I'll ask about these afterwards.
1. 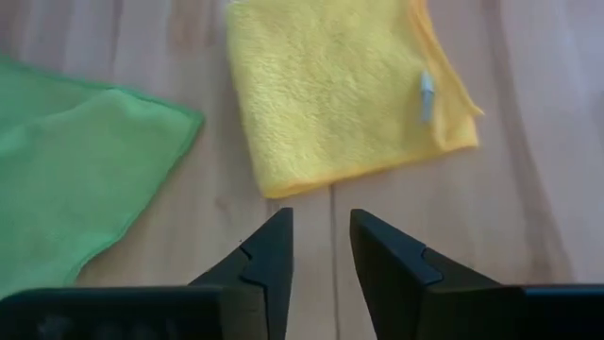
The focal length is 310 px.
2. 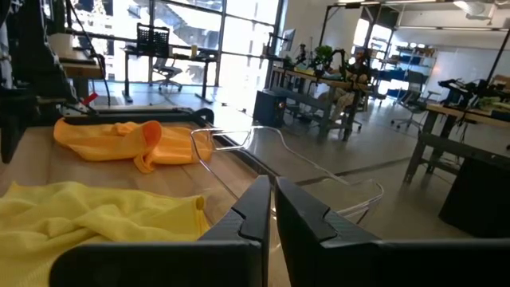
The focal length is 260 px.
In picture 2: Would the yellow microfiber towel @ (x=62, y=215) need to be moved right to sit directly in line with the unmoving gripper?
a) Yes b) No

a

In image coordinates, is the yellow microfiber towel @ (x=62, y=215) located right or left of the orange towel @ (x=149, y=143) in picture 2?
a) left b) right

a

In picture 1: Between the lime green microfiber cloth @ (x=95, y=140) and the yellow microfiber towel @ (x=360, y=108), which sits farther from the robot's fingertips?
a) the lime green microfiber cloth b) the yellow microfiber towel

a

